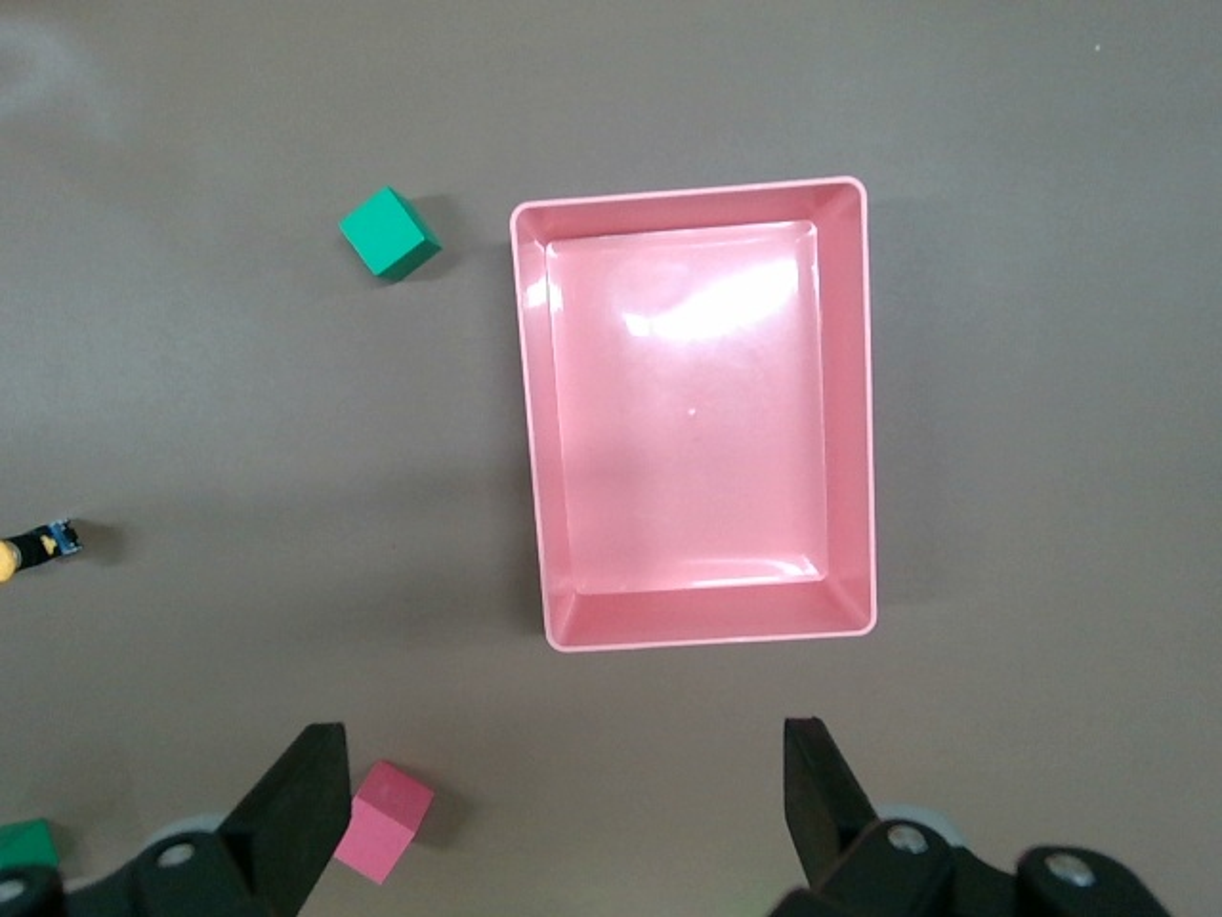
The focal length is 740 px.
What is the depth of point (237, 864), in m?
0.109
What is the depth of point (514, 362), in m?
0.616
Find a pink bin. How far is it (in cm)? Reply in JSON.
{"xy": [854, 409], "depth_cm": 54.2}
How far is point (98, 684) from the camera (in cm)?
67.5
